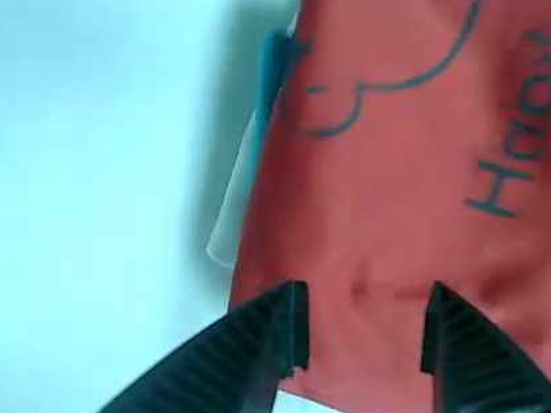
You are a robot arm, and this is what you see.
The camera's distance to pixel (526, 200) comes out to 19 cm.
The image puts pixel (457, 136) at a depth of 19 cm.
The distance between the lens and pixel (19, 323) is 24 cm.
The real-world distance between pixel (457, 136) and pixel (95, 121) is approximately 13 cm.
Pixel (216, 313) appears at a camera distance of 24 cm.
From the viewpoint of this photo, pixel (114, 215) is 24 cm away.
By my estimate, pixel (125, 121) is 23 cm from the camera.
